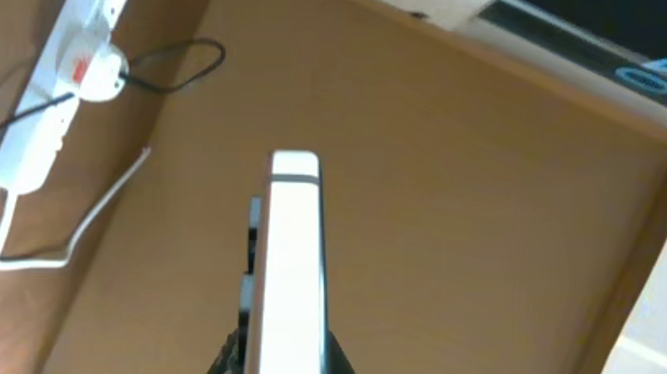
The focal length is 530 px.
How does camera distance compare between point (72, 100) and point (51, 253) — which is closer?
point (72, 100)

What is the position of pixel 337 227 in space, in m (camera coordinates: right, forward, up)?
(0.005, 0.827, -0.063)

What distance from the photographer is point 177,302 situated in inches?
32.70

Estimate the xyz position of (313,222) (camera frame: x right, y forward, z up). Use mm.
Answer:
(-3, 85, -6)

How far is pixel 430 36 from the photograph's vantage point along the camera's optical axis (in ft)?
2.694

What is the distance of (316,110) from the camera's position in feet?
2.691

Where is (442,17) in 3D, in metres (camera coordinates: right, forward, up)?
(0.156, 0.771, 0.245)

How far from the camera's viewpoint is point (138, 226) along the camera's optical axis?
2.712 feet

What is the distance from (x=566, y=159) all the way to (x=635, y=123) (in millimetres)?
126

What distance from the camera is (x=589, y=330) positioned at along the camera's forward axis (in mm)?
854

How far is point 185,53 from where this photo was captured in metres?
0.800

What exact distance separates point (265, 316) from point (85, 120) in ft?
1.830

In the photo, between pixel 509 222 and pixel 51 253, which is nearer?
pixel 51 253

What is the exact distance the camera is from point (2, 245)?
504 millimetres

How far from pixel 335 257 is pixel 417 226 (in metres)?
0.134

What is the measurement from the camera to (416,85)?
2.700ft

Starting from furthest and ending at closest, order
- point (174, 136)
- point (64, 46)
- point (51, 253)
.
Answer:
point (174, 136), point (51, 253), point (64, 46)

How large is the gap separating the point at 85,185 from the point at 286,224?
2.104 feet

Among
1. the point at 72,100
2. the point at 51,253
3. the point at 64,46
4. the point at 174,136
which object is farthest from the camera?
the point at 174,136

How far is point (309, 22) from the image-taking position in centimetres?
81.5

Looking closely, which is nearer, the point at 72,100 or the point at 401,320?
the point at 72,100

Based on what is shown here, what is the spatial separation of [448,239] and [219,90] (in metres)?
0.423

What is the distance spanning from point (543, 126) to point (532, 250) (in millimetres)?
192
